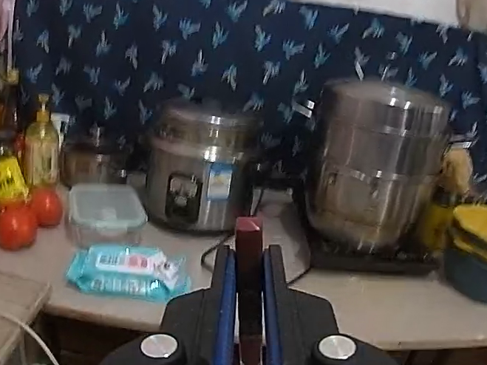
Width-wise, the rice cooker comes in at 21.0 cm.
The rice cooker appears at a camera distance of 89.8 cm.
